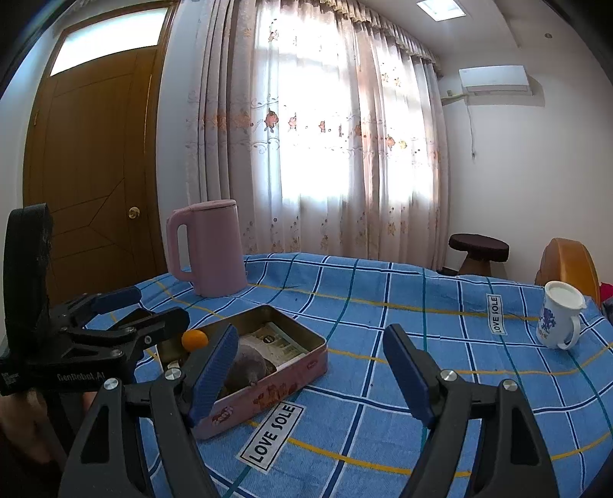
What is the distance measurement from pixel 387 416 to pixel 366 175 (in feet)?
4.812

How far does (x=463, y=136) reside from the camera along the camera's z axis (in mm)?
1830

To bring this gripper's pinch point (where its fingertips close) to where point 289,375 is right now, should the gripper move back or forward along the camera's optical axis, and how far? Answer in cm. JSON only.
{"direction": "forward", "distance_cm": 11.6}

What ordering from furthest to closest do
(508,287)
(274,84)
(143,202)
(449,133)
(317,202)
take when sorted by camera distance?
(449,133) > (317,202) > (274,84) > (143,202) > (508,287)

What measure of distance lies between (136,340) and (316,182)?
4.406ft

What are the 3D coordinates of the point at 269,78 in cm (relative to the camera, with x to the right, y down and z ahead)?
(-21.8, -101.2, 97.4)

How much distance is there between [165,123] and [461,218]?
8.739 feet

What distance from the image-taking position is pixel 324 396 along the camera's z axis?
0.811 ft

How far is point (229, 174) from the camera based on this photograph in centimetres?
104.8

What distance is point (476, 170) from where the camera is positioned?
1841mm

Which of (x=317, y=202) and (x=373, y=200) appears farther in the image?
(x=373, y=200)

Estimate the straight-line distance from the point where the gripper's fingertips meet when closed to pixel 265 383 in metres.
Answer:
0.137

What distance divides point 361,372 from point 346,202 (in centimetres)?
133.4

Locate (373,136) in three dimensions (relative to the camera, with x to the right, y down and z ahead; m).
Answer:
(0.452, -0.894, 1.429)

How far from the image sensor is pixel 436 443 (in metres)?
0.044

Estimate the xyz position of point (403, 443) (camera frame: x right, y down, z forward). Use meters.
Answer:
(0.094, 0.180, 0.170)

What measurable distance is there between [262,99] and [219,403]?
1320 mm

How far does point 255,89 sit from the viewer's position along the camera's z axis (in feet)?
3.213

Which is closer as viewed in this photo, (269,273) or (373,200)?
(269,273)

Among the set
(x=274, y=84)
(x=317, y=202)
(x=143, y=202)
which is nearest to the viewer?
(x=143, y=202)

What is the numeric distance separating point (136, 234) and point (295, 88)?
1171mm

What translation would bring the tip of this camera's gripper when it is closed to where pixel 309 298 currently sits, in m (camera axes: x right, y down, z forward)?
(0.000, 0.036, 0.359)

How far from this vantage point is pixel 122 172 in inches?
30.90

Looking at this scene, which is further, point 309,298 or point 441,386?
point 309,298

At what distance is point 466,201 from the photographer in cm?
201.9

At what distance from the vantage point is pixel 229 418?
19.7 cm

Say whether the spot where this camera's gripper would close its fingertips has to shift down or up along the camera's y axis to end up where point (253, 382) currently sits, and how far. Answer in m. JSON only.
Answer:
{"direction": "down", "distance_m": 0.080}
